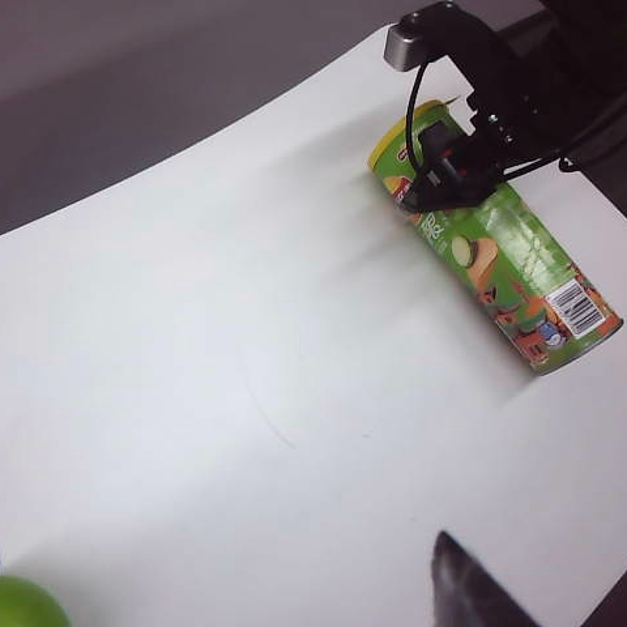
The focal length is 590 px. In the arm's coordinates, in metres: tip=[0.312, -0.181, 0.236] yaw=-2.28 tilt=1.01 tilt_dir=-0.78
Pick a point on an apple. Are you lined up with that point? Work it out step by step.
Apple: at (24, 605)
Where the gripper would land if lowered straight down: (192, 614)
Offset right in the picture ≈ -0.079 m
Offset up in the picture ≈ 0.000 m
Picture right, in the arm's axes = (cos(yaw), sin(yaw)) = (cos(-2.28), sin(-2.28)) = (-0.651, -0.759)
Picture up, in the arm's axes = (-sin(yaw), cos(yaw)) = (0.759, -0.651)
Move = offset right × picture right + offset up × picture up = -0.079 × (-0.651, -0.759) + 0.000 × (0.759, -0.651) = (0.051, 0.060) m
Target = tip + move = (0.312, -0.181) + (0.051, 0.060) = (0.363, -0.121) m
Length of the move = √(0.051² + 0.060²) = 0.079 m
Lined up (within 0.02 m)? 0.079 ≥ 0.02, so no
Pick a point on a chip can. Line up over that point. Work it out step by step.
Chip can: at (498, 254)
Where the gripper would land if lowered straight down: (192, 614)
Offset right in the picture ≈ 0.193 m
Offset up in the picture ≈ 0.225 m
Picture right, in the arm's axes = (cos(yaw), sin(yaw)) = (cos(-2.28), sin(-2.28)) = (-0.651, -0.759)
Picture up, in the arm's axes = (-sin(yaw), cos(yaw)) = (0.759, -0.651)
Move = offset right × picture right + offset up × picture up = 0.193 × (-0.651, -0.759) + 0.225 × (0.759, -0.651) = (0.045, -0.293) m
Target = tip + move = (0.312, -0.181) + (0.045, -0.293) = (0.357, -0.474) m
Length of the move = √(0.045² + (-0.293)²) = 0.296 m
Lined up already (within 0.02 m)? 0.296 ≥ 0.02, so no
